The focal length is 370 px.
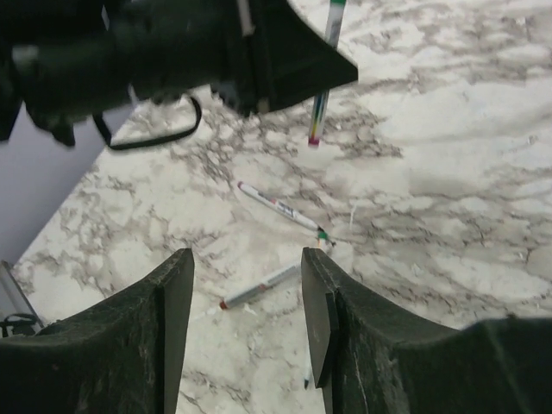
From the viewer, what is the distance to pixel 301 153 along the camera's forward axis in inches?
17.03

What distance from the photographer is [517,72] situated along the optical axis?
0.350 metres

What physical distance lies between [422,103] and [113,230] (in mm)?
440

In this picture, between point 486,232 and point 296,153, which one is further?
point 296,153

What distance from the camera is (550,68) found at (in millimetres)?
337

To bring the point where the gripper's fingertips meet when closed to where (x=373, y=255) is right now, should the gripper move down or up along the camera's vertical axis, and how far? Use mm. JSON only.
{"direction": "down", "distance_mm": 23}

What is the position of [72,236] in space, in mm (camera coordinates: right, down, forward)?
(-328, 48, 589)

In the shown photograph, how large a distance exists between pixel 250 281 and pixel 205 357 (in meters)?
0.084

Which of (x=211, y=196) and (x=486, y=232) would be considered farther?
(x=211, y=196)

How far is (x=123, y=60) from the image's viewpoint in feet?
0.626

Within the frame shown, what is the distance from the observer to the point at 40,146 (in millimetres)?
650

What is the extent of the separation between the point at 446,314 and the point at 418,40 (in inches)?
12.56

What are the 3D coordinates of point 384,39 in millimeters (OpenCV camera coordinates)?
(134, -208, 466)

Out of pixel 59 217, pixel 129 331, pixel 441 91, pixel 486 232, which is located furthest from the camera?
pixel 59 217

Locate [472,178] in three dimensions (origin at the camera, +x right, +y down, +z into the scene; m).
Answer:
(0.165, -0.024, 0.319)

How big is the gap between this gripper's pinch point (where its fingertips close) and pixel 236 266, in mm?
250

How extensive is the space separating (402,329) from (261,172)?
38.8cm

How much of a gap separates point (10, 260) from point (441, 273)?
0.727 m

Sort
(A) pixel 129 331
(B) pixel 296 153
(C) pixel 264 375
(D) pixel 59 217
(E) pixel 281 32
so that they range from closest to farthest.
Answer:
(A) pixel 129 331, (E) pixel 281 32, (C) pixel 264 375, (B) pixel 296 153, (D) pixel 59 217

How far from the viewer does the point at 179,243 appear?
45.5 centimetres

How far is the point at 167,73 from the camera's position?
204 mm

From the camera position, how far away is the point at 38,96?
0.597 feet

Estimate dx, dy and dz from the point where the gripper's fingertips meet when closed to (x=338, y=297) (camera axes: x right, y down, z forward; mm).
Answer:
(26, 3, -56)

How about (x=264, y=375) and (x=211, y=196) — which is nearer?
(x=264, y=375)

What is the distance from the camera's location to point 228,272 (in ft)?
1.293

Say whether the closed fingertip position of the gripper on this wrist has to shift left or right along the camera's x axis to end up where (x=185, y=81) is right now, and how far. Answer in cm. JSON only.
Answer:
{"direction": "left", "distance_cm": 4.1}

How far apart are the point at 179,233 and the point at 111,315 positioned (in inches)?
15.52
